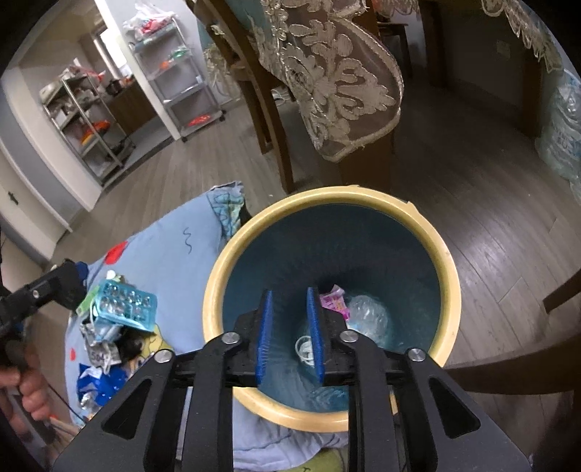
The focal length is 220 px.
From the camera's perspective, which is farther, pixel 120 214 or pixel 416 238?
pixel 120 214

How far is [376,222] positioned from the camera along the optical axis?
256mm

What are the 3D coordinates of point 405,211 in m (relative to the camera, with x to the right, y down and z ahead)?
(0.124, -0.031, 0.217)

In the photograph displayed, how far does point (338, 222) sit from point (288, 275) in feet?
0.381

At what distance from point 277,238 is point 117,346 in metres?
0.292

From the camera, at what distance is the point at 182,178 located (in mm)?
1003

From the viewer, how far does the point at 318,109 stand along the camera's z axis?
22.1 cm

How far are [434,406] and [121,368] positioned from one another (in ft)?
1.272

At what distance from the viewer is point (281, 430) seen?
17.4 cm

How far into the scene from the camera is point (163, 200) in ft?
3.093

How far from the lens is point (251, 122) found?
114.5 centimetres

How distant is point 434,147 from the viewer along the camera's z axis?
0.628 meters

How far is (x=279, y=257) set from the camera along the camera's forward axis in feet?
1.022

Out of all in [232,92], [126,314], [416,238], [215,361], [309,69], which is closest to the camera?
[215,361]

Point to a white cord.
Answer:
[303, 349]

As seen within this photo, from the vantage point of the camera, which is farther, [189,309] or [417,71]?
[417,71]

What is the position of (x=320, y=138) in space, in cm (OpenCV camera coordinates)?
(3.8, -13.1, 26.4)

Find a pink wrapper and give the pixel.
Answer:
(332, 301)

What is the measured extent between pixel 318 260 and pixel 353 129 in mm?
201
